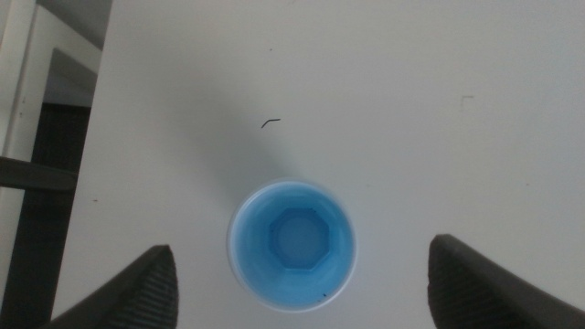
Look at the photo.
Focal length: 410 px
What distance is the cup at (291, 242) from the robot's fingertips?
The gap is 190 millimeters.
